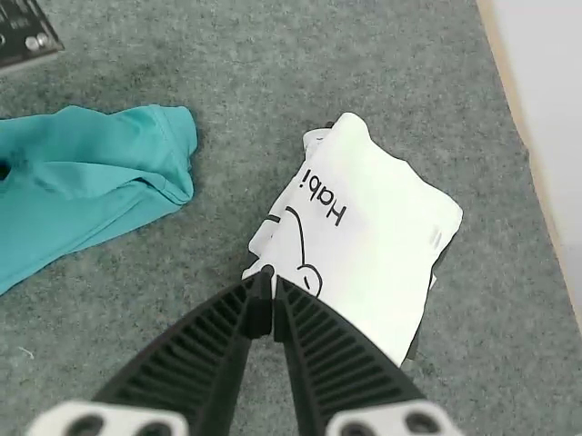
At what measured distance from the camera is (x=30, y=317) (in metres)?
0.284

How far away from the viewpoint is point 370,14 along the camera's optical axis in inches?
17.69

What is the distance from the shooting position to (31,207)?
0.283 metres

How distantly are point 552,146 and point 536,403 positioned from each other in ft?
0.894

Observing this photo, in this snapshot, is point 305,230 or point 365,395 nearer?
point 365,395

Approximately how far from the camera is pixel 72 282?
11.65 inches

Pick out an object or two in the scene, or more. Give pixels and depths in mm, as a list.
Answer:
- folded white shirt (373, 236): 332 mm

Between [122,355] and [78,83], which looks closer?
[122,355]

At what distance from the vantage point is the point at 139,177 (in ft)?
1.003

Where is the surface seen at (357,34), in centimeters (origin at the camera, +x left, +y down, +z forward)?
(-6.2, -19.5, 43.6)

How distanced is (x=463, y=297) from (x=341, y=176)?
0.174 m

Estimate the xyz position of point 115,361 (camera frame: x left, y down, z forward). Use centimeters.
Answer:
(13.0, 10.2, 29.2)

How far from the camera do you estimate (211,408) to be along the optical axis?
8.2cm

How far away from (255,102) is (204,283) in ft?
0.566

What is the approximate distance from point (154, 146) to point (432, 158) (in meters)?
0.270

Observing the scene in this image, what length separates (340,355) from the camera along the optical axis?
9.5cm

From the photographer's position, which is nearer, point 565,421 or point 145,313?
point 145,313

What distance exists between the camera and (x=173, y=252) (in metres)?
0.322
